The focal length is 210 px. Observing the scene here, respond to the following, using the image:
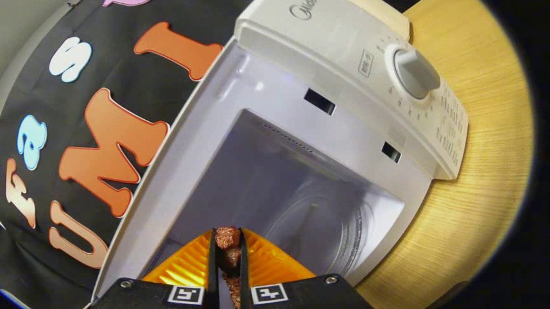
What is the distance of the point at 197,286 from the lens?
0.231 ft

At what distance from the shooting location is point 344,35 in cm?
10.1

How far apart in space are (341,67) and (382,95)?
0.033 m

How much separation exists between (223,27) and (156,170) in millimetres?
711

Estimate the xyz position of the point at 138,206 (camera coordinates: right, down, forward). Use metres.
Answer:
(-0.090, 0.043, 0.113)

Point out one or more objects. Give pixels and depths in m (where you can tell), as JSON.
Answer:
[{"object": "white microwave", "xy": [345, 38], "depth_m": 0.101}, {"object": "cream box", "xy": [377, 9]}, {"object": "glass turntable", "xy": [319, 231]}]

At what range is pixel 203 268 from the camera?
3.38 inches

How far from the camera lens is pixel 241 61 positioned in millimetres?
113

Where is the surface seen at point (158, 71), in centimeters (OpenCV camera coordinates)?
(-36.1, -30.3, 52.5)

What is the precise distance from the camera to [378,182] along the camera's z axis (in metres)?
0.143

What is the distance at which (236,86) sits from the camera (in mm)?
116

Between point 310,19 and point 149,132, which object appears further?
point 149,132

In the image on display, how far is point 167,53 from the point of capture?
53.2 cm

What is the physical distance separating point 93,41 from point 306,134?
898mm

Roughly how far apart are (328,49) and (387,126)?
6.8 centimetres

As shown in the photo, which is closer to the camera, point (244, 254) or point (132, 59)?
point (244, 254)

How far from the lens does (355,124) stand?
0.130 meters

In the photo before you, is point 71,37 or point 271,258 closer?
point 271,258
